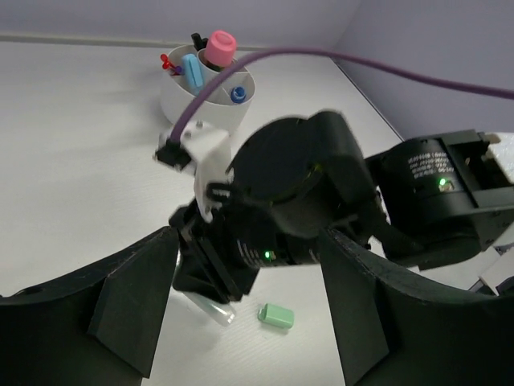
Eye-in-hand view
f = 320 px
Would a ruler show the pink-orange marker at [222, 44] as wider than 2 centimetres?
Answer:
Yes.
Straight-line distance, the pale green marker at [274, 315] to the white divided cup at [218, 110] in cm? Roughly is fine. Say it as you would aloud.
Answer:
Thirty centimetres.
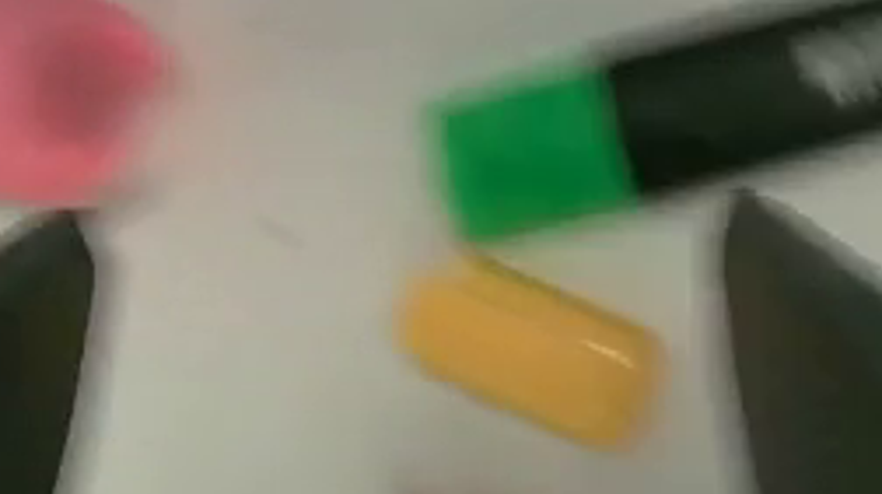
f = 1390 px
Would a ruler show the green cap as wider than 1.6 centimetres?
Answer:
Yes.
